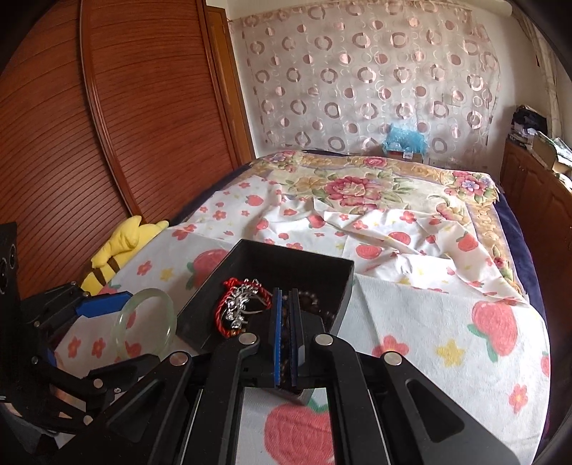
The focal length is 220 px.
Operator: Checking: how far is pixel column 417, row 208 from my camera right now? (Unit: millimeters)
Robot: 767
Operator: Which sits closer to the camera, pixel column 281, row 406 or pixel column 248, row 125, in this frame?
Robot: pixel column 281, row 406
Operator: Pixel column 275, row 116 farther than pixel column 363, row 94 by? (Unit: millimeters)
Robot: 448
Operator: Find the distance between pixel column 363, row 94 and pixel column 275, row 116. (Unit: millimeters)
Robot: 855
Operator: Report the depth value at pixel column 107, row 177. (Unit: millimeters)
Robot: 630
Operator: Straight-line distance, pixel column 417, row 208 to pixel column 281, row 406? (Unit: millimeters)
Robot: 861
